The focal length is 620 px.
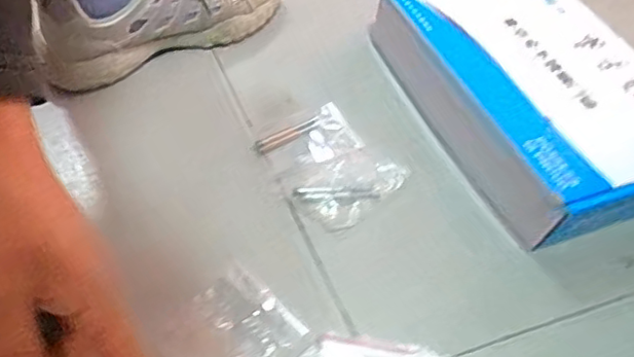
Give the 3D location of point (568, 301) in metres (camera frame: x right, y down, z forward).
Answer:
(0.166, 0.084, 0.462)

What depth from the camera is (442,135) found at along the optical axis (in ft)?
1.758

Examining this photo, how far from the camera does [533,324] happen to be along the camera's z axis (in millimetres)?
450

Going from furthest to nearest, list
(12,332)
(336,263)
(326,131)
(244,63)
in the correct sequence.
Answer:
(244,63) > (326,131) > (336,263) > (12,332)

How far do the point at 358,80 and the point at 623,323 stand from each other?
0.298 metres

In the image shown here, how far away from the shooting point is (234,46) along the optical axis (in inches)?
23.26

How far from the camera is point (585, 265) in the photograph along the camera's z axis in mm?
485

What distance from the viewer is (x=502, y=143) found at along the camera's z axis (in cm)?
48.4

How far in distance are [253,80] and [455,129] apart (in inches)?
7.06

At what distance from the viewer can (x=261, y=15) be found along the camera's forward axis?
1.929ft

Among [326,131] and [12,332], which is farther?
[326,131]

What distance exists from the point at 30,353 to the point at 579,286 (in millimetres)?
380

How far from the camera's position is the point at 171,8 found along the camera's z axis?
52.3 centimetres

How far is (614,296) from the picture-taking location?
0.465 meters

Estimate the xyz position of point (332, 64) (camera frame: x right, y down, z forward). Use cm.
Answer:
(1.3, -11.5, 64.2)

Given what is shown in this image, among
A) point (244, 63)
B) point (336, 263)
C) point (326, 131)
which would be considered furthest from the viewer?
point (244, 63)

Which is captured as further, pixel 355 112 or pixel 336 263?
pixel 355 112

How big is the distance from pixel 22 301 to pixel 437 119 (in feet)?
1.295

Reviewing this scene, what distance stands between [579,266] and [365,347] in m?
0.177

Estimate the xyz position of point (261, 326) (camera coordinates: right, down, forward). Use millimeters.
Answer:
(-38, 99, 417)

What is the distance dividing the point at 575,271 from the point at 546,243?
31 mm

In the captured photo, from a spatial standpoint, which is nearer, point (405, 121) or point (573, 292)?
point (573, 292)

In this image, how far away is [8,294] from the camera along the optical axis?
0.211 meters
